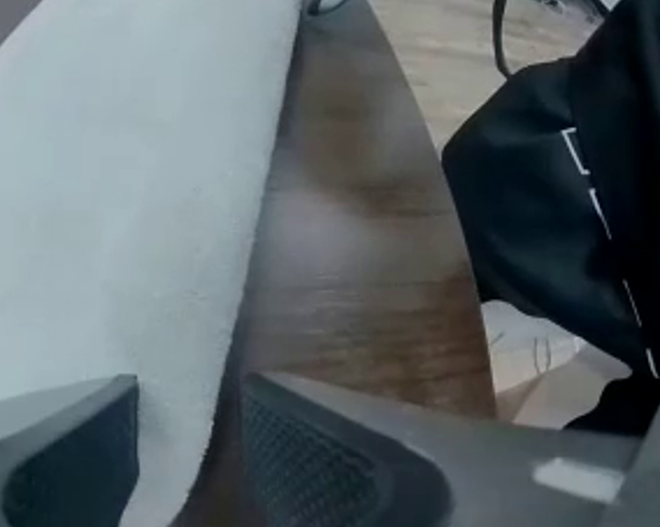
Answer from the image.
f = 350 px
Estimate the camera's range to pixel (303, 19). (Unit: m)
0.195 meters

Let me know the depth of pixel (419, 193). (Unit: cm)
16.9 centimeters

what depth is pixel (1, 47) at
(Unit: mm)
130 millimeters

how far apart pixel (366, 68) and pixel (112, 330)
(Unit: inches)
7.4 inches

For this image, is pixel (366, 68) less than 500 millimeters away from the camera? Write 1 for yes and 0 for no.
1

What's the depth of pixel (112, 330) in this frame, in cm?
10.7 centimeters

